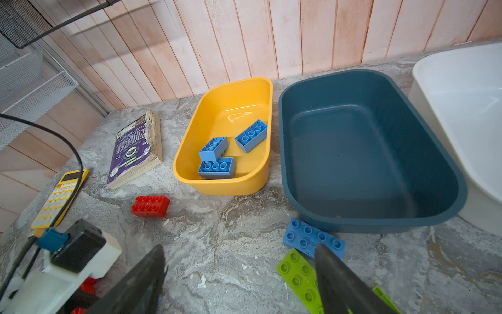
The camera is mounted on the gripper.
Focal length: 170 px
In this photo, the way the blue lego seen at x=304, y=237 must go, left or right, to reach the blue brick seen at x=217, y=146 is left.
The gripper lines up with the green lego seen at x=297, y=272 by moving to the right.
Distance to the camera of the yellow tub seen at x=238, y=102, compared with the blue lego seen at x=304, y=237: farther.
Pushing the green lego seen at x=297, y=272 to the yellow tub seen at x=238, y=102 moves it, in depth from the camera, farther
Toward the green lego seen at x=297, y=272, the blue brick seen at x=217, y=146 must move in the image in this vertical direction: down.
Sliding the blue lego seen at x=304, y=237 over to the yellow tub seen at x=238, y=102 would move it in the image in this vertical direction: up.
